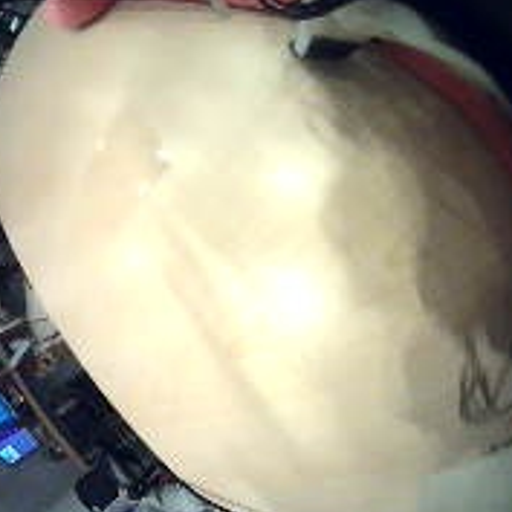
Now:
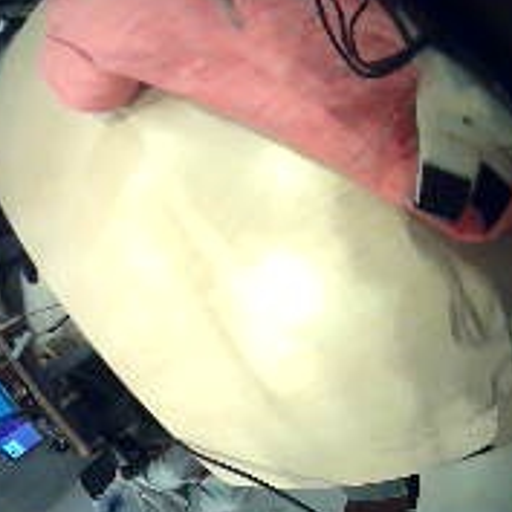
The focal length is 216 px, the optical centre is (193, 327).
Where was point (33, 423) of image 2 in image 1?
[29, 430]
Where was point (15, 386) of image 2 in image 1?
[12, 393]
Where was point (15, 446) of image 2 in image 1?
[10, 452]
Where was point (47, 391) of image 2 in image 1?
[44, 401]
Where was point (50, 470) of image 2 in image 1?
[45, 476]
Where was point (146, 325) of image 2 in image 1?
[149, 367]
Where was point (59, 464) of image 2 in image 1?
[54, 471]
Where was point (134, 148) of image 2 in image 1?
[141, 150]
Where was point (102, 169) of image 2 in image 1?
[100, 176]
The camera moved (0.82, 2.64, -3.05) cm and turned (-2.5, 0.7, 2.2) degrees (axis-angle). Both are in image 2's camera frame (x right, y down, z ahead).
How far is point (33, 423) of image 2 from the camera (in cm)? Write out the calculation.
In image 1: (29, 430)
Lens distortion: too large to triangulate
Depth by eye ~ 142.6 cm
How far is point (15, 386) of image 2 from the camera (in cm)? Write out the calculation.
In image 1: (12, 393)
Lens distortion: too large to triangulate
Depth by eye ~ 114.8 cm
